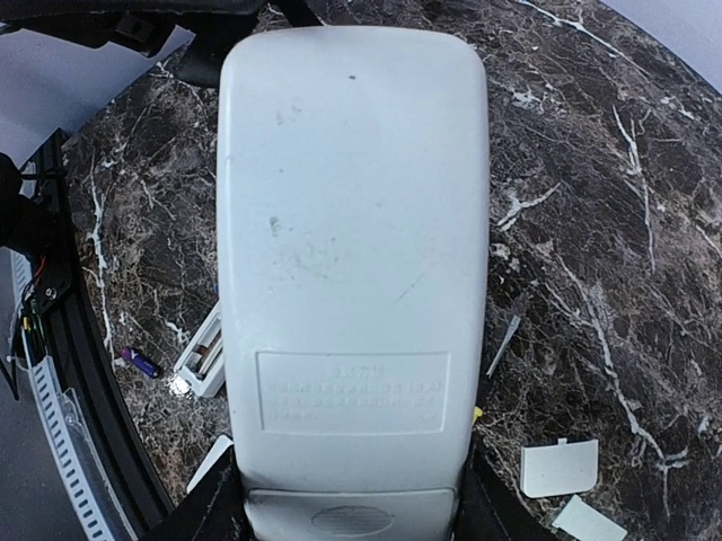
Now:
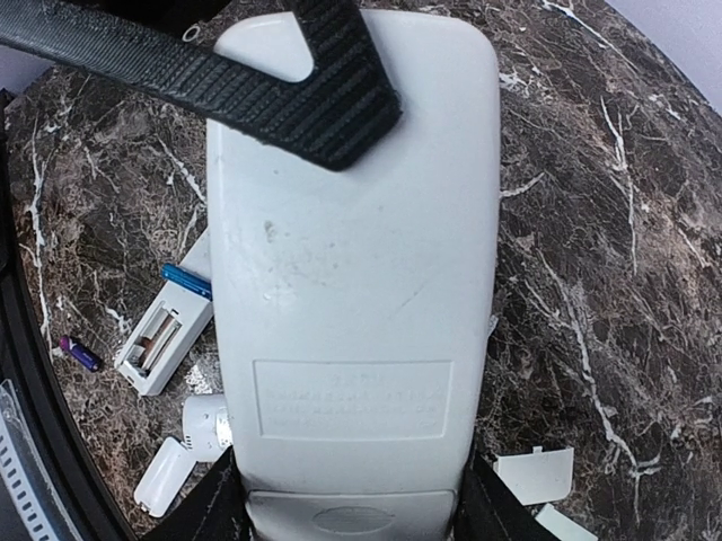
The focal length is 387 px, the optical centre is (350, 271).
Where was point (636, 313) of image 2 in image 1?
[656, 309]
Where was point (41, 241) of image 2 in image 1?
[103, 264]
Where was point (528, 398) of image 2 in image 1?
[552, 393]
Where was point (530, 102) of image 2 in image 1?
[545, 117]
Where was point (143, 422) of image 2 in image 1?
[199, 422]
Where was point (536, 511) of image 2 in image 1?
[564, 502]
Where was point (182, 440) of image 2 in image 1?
[232, 437]
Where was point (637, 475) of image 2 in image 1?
[665, 468]
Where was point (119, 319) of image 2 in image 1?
[177, 331]
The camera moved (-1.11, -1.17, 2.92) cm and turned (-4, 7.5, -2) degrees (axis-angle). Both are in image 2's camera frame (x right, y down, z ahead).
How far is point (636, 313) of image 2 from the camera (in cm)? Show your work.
Match in image 1: (656, 309)
Lens distortion: too large to triangulate
Depth ≈ 23.3 cm
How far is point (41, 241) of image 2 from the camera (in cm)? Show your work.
Match in image 1: (103, 264)
Lens distortion: too large to triangulate
Depth ≈ 27.8 cm
